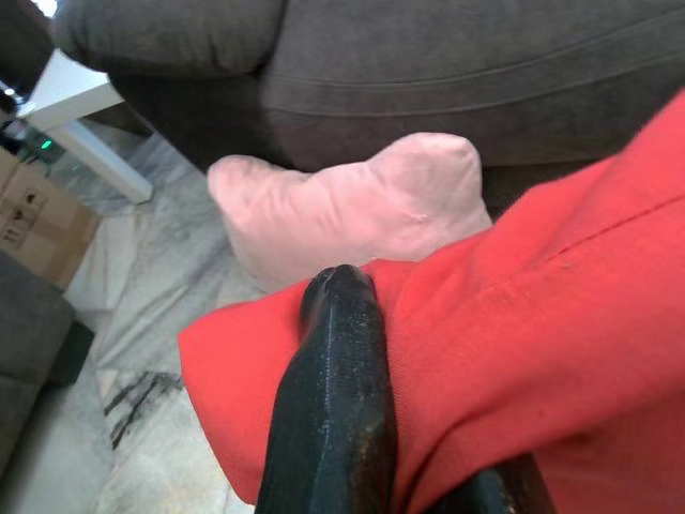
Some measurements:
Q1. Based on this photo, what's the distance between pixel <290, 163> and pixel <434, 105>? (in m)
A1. about 0.231 m

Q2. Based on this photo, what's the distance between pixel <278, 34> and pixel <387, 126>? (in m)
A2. about 0.182 m

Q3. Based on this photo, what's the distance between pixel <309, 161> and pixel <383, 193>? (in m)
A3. about 0.134 m

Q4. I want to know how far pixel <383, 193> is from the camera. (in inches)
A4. about 21.0 in

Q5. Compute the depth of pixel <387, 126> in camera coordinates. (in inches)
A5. about 20.6 in

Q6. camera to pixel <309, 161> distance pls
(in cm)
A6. about 60.8 cm

